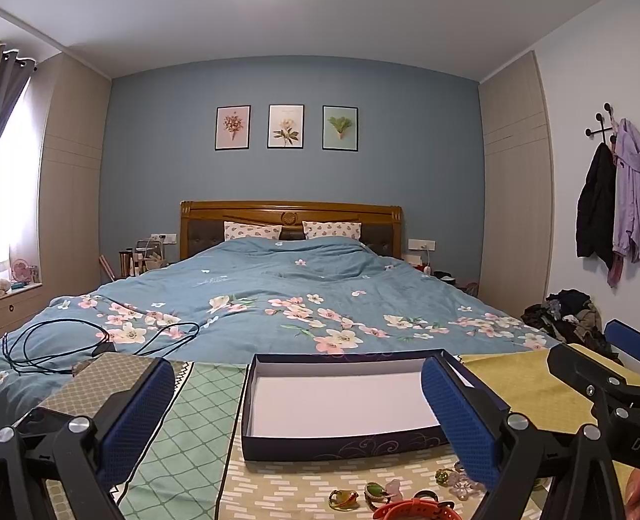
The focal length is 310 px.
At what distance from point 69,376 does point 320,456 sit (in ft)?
1.867

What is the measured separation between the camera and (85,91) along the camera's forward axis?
1.826m

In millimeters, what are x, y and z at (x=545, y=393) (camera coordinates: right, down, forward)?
(341, 192, 335)

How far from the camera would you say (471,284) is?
2.627 metres

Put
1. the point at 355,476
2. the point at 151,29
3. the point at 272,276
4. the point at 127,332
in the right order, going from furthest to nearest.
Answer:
the point at 151,29 > the point at 272,276 > the point at 127,332 > the point at 355,476

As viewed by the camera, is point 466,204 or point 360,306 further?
point 466,204

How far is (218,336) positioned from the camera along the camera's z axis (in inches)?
25.72

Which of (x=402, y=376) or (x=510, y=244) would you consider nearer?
(x=402, y=376)

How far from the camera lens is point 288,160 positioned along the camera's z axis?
2418 millimetres

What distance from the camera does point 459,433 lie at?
77 millimetres

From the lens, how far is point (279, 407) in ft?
1.103

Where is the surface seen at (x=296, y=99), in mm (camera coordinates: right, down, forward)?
(-178, -1368, 2359)

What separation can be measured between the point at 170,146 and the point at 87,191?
881mm

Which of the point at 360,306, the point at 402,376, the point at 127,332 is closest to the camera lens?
the point at 402,376

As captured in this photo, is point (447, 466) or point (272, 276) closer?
point (447, 466)

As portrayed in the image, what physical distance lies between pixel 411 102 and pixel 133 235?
9.056ft

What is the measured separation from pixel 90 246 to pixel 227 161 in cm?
150.3

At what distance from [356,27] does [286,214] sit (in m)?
1.618

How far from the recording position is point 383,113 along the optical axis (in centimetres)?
241.4

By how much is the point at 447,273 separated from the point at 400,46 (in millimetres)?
2022

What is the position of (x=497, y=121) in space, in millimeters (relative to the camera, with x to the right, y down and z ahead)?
(1593, -1232, 2206)

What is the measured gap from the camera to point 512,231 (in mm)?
2141

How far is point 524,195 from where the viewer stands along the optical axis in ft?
6.446
